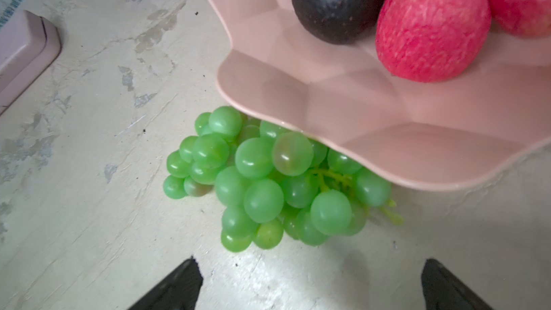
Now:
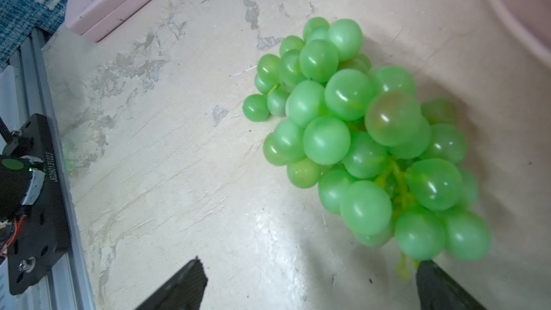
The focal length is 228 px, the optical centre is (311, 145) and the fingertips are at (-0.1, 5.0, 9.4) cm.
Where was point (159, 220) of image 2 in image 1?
[68, 283]
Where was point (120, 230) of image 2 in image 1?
[31, 307]
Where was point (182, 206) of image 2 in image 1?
[87, 263]
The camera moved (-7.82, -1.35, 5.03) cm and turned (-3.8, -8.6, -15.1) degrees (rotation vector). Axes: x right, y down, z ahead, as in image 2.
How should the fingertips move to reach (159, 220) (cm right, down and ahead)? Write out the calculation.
Same point in image 1: (68, 283)
Lens distortion: small
Without the rotation = (68, 283) rotated by (3.8, 8.6, 15.1) degrees = (116, 194)
Parallax in x = 116 - 159 = -43 px
Pixels from centre = 116 - 311 = -195 px
Depth = (focal length * move right - pixels from centre * move ahead) / parallax = (228 * (-7.82) - (-195) * 5.03) / (-43) = (-1782.96 - (-980.85)) / (-43) = -802.11 / (-43) = 18.7 cm
Right of the camera ~ -12.5 cm
Down from the camera ~ 5.8 cm
Offset = (right, down, depth) - fingertips = (-12.5, 5.8, 18.7) - (-0.1, 5.0, 9.4) = (-12.4, 0.8, 9.3) cm
Would closing now pinch that exact spot? no
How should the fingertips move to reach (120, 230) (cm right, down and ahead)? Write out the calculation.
Same point in image 1: (31, 307)
Lens distortion: small
Without the rotation = (31, 307) rotated by (3.8, 8.6, 15.1) degrees = (87, 204)
Parallax in x = 87 - 120 = -33 px
Pixels from centre = 87 - 311 = -224 px
Depth = (focal length * move right - pixels from centre * move ahead) / parallax = (228 * (-7.82) - (-224) * 5.03) / (-33) = (-1782.96 - (-1126.72)) / (-33) = -656.24 / (-33) = 19.9 cm
Right of the camera ~ -16.7 cm
Down from the camera ~ 7.0 cm
Offset = (right, down, depth) - fingertips = (-16.7, 7.0, 19.9) - (-0.1, 5.0, 9.4) = (-16.6, 2.0, 10.5) cm
Would closing now pinch that exact spot? no
